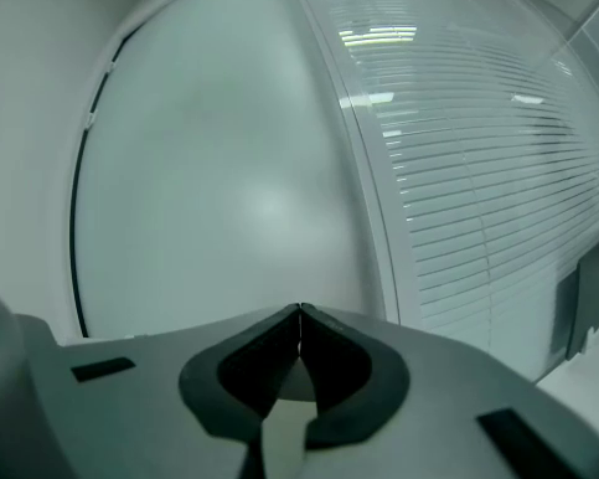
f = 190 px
camera range to the surface at (414,185): 26 centimeters
the surface at (430,92) z-depth: 24 centimeters
measured depth of the surface at (455,76): 23 centimeters
distance camera to the surface at (290,144): 29 centimeters
the surface at (170,192) behind the surface at (423,116) (depth): 9 centimeters
the surface at (423,116)–the surface at (455,76) distance: 16 centimeters
the surface at (388,112) depth: 26 centimeters
